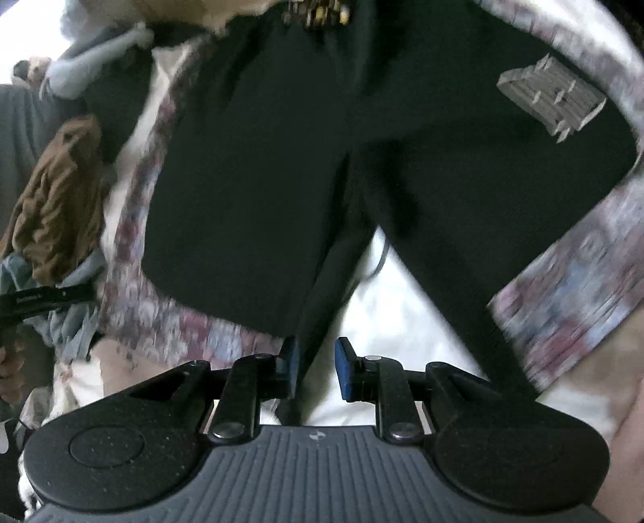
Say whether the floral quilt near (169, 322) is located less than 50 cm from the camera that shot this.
Yes.
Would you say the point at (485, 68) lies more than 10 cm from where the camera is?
Yes.
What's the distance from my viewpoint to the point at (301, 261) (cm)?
23.4 cm.
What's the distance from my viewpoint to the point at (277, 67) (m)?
0.288 m.
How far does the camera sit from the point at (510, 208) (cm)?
17.6 cm.
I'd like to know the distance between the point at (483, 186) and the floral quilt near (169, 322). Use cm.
32.8 cm.
